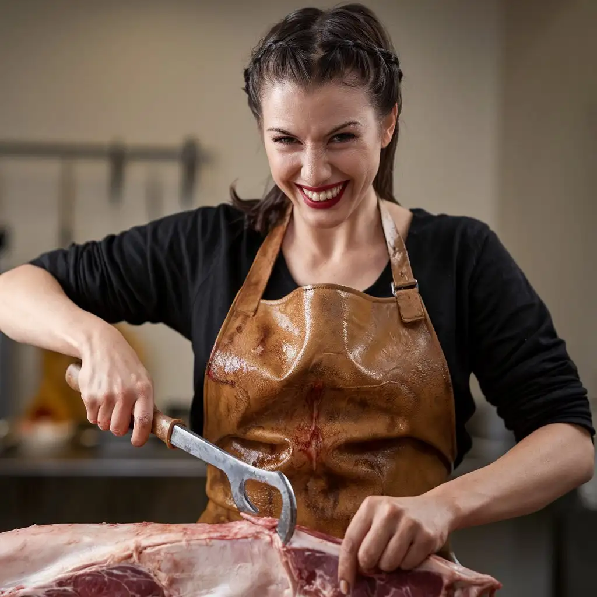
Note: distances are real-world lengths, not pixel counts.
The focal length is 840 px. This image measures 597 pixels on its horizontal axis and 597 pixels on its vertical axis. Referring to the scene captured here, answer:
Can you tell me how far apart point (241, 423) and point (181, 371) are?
7.74ft

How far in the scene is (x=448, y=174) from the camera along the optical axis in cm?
378

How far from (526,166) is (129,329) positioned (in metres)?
1.85

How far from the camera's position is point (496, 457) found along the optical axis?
309 centimetres

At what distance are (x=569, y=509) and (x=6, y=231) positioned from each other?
2537 millimetres

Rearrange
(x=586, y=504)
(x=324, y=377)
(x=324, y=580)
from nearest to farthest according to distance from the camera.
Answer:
(x=324, y=580) → (x=324, y=377) → (x=586, y=504)

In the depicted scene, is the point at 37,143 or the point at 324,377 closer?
the point at 324,377

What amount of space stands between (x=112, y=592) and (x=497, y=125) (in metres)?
3.08

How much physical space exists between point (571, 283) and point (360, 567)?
240cm

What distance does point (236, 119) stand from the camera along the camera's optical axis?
12.3ft

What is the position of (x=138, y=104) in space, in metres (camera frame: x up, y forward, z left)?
(0.86, 3.71, 0.71)

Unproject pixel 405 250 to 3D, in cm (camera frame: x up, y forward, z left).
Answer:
(9, 151, -19)

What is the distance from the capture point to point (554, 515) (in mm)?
3072

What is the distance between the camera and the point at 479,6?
376 centimetres

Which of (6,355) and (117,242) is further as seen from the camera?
(6,355)

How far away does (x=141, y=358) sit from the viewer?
3.65m

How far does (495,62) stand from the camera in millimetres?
3773

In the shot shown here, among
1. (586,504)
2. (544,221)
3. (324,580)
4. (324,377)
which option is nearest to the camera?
(324,580)

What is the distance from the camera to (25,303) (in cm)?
148

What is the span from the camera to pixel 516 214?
3.63 meters

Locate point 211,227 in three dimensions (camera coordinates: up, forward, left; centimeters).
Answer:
(14, 159, 17)

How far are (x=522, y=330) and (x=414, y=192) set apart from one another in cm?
242

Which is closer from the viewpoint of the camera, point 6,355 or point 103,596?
point 103,596
